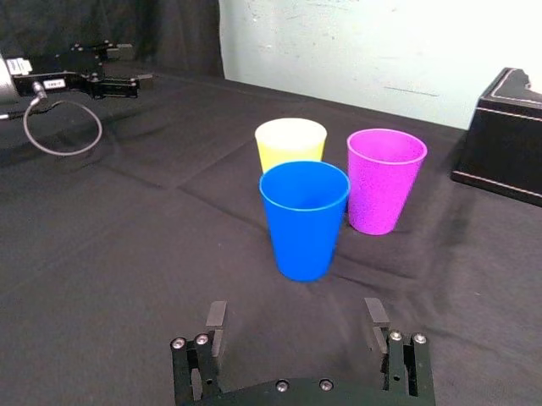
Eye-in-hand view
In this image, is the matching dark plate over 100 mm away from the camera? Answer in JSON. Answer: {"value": null}
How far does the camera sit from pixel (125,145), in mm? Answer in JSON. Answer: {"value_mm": 472}
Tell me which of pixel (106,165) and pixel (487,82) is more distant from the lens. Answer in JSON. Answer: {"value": "pixel (487,82)"}
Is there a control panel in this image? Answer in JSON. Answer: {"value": false}
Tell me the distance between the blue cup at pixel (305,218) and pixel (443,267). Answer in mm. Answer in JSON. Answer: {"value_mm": 141}
